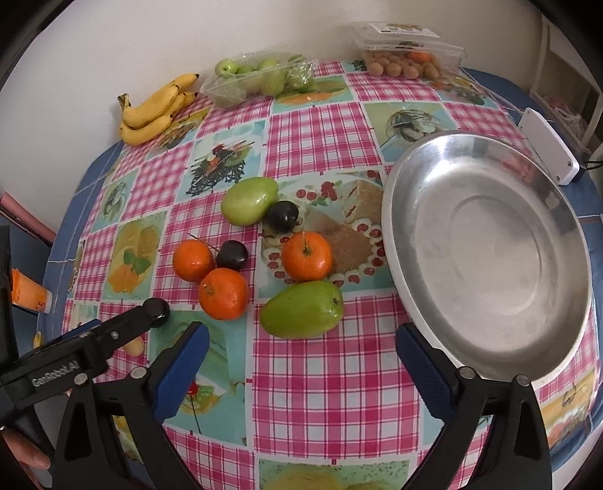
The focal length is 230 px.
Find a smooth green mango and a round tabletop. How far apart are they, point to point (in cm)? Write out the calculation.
Smooth green mango: at (302, 309), depth ≈ 14.0 cm
Round tabletop: at (309, 124), depth ≈ 25.3 cm
Difference across the image ≈ 19.8 cm
Depth difference = 25.3 − 14.0 = 11.3 cm
Straight-line distance = √(difference across the image² + depth difference²) = √(19.8² + 11.3²) = 22.8 cm
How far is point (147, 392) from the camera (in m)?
0.056
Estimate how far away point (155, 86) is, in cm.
33.5
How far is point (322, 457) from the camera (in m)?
0.123
